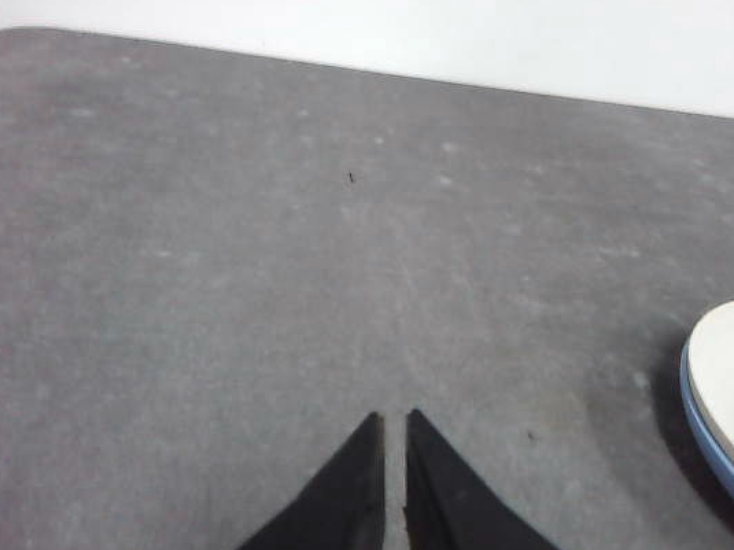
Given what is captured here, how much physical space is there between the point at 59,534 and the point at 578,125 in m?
0.60

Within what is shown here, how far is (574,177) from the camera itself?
54.3 centimetres

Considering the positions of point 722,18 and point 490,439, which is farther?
point 722,18

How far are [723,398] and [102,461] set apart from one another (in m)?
0.28

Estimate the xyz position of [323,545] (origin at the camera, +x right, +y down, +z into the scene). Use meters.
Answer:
(-0.005, 0.034, 0.078)

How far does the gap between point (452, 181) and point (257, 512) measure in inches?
12.99

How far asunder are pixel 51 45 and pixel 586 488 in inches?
24.60

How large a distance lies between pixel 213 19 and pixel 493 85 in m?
0.32

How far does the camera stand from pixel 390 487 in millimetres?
251

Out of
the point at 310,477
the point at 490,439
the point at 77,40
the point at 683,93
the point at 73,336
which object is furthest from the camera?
the point at 683,93

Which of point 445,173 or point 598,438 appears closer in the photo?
point 598,438

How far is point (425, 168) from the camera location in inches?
20.26

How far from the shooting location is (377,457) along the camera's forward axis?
0.10 meters

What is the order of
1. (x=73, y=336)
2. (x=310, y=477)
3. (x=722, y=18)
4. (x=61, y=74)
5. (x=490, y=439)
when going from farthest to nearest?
1. (x=722, y=18)
2. (x=61, y=74)
3. (x=73, y=336)
4. (x=490, y=439)
5. (x=310, y=477)

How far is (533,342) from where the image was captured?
341 mm

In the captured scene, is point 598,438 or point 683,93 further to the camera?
point 683,93

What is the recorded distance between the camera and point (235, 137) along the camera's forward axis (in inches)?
20.12

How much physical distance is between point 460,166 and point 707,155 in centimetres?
30.0

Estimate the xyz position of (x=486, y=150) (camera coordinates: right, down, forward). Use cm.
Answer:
(10.9, -11.4, 56.6)

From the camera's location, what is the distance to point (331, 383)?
295 mm

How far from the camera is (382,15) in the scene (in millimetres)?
677

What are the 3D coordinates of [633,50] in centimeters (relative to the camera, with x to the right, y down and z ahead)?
(30.9, -26.2, 71.7)

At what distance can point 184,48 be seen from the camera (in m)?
0.68
